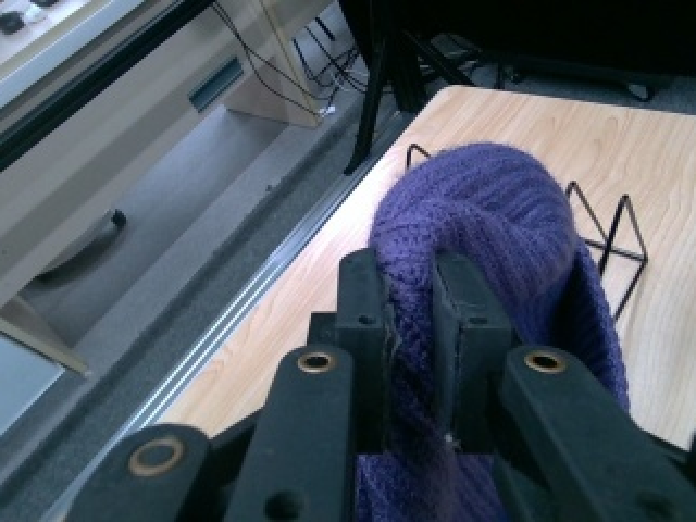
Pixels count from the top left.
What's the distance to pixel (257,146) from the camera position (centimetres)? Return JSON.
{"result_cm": 180.4}
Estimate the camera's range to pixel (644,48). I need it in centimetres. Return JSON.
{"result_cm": 121.0}
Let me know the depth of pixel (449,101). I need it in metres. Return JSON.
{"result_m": 0.664}
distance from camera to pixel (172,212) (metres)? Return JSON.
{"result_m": 1.729}
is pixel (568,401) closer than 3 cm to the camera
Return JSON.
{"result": false}
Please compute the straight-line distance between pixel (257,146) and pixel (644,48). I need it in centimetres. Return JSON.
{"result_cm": 127.1}
